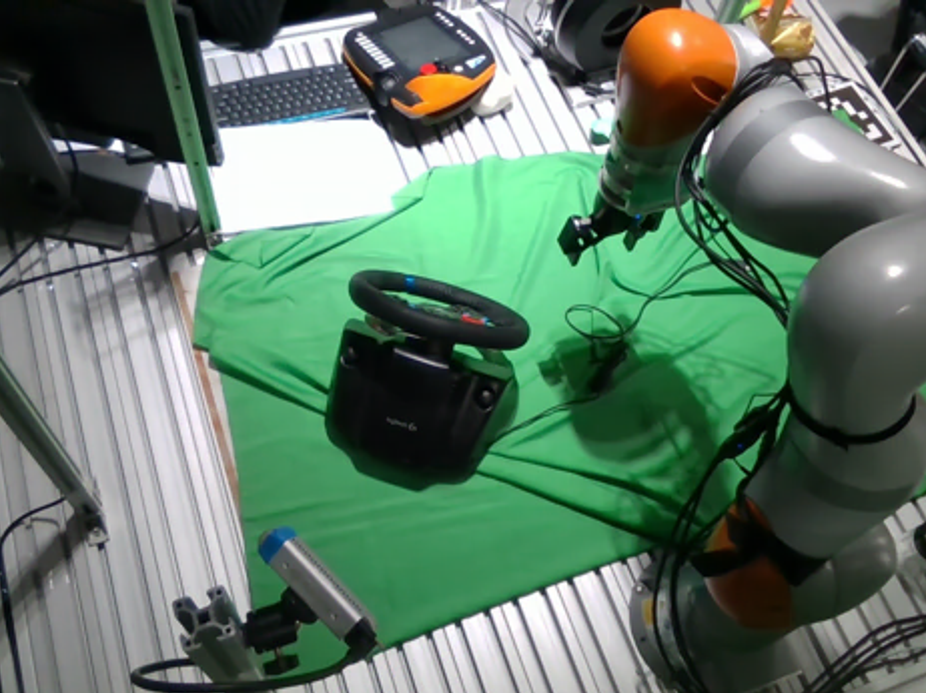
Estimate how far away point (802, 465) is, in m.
0.874
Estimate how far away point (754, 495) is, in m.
0.944
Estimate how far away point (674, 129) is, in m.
1.011
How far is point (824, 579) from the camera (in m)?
0.926
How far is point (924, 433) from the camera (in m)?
0.811
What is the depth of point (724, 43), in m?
0.969
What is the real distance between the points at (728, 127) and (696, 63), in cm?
10.6
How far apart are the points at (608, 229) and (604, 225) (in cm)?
1.1
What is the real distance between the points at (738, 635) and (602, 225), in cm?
55.7
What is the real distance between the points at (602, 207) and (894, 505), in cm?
54.1
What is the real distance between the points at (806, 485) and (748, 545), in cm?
10.1
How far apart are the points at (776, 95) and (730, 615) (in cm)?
53.8
